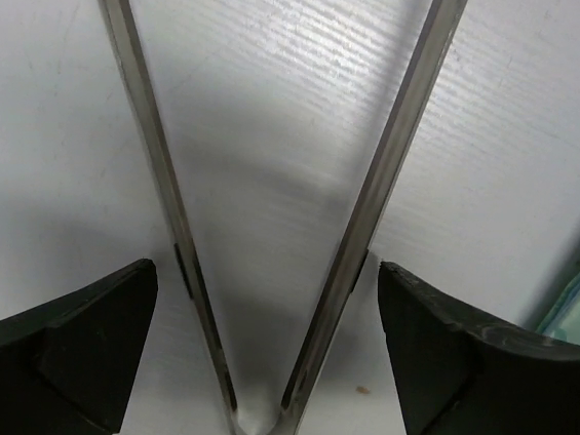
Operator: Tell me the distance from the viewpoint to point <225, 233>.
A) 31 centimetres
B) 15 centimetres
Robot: B) 15 centimetres
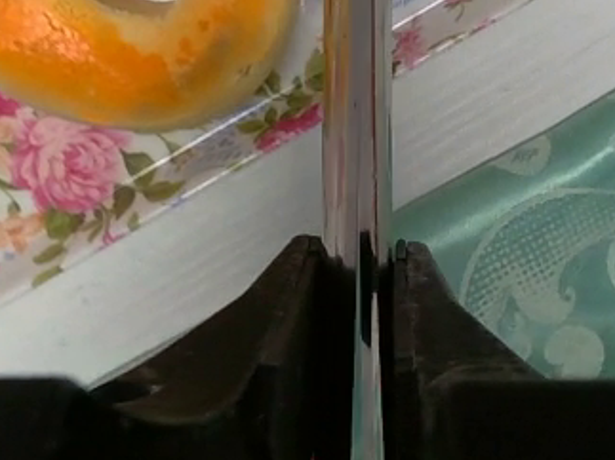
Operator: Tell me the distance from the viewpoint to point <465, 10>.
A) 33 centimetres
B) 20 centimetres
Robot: B) 20 centimetres
